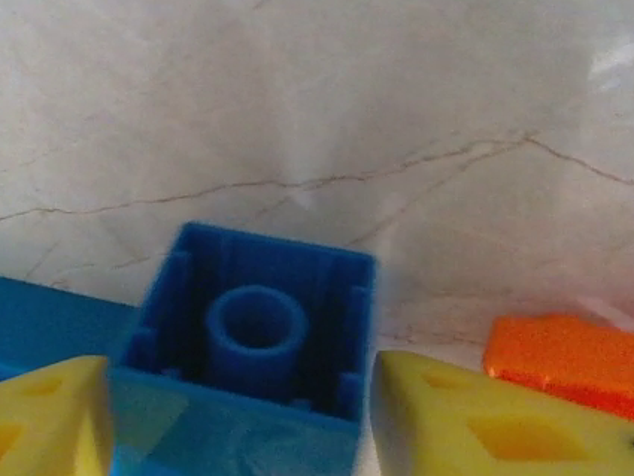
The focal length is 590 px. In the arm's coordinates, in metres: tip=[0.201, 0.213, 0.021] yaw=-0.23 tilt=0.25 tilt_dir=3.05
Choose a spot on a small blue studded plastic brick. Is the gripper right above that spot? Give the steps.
Small blue studded plastic brick: pixel (240, 369)
Where the gripper would land: (241, 382)
Error right in the picture ≈ 0.002 m
Error up in the picture ≈ 0.014 m
Picture right, in the arm's axes = (cos(yaw), sin(yaw)) = (cos(-0.23), sin(-0.23)) = (0.974, -0.228)
Picture up, in the arm's axes = (-sin(yaw), cos(yaw)) = (0.228, 0.974)
Move = error right · picture right + error up · picture up = 0.002 · (0.974, -0.228) + 0.014 · (0.228, 0.974) = (0.005, 0.013) m
New position = tip + move = (0.201, 0.213) + (0.005, 0.013) = (0.206, 0.226) m
Length of the move = √(0.005² + 0.013²) = 0.014 m
Lined up (within 0.02 m)? 0.014 < 0.02, so yes
